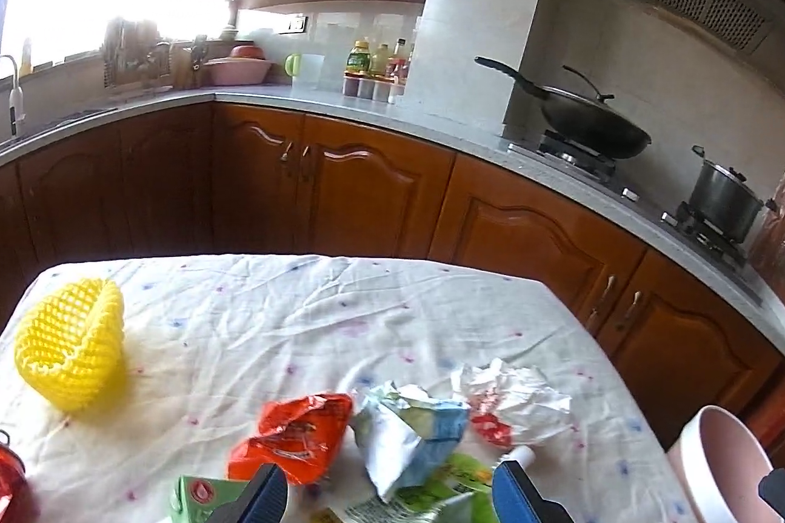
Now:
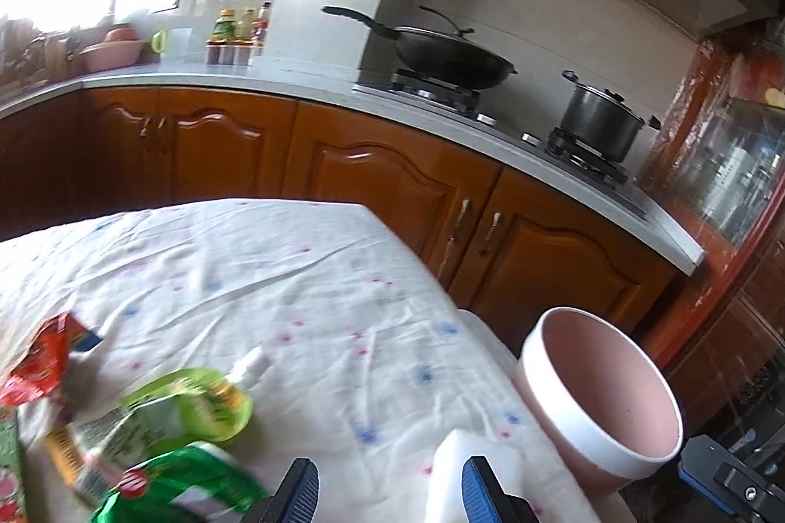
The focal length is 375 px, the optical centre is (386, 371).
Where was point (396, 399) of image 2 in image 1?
[608, 491]
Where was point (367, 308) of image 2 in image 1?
[577, 402]
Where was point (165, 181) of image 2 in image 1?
[304, 210]
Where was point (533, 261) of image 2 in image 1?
[662, 340]
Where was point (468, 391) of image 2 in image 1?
[652, 484]
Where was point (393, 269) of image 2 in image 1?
[589, 362]
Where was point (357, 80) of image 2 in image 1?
[503, 135]
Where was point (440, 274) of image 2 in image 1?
hidden
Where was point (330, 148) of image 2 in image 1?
[486, 206]
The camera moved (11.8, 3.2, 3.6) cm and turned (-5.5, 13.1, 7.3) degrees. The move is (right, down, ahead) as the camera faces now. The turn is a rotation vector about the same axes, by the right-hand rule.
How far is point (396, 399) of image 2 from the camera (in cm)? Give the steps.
In image 1: (608, 491)
Lens distortion: too large to triangulate
Estimated depth ~ 25.7 cm
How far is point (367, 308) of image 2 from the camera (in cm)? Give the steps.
In image 1: (577, 402)
Lens distortion: too large to triangulate
Estimated depth ~ 31.1 cm
